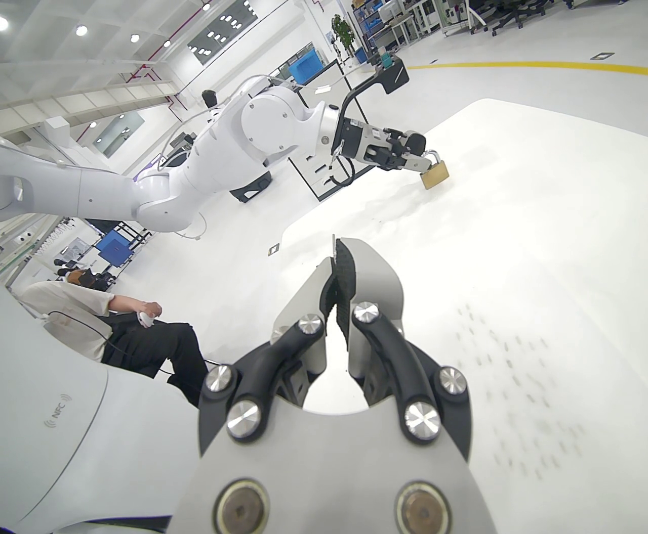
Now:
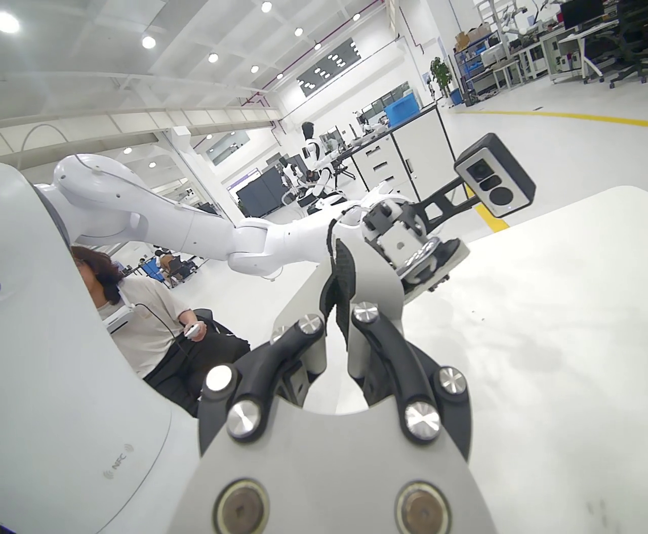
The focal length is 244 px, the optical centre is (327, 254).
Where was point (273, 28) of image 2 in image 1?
out of view
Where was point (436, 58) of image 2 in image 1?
[336, 16]
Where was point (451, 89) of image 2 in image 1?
[355, 48]
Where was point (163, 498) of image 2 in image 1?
[115, 439]
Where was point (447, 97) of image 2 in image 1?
[353, 57]
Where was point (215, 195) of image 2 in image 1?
hidden
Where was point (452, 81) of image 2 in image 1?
[355, 40]
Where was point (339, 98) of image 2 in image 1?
[240, 63]
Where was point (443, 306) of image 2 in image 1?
[347, 221]
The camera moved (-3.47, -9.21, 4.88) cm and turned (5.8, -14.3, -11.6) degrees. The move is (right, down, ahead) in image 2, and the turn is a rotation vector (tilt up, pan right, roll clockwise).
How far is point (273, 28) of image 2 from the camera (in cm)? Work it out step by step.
Match in image 1: out of view, so can't triangulate
Estimated depth ≈ 428.4 cm
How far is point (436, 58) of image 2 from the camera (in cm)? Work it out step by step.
Match in image 1: (336, 16)
Lens distortion: too large to triangulate
Estimated depth ≈ 503.3 cm
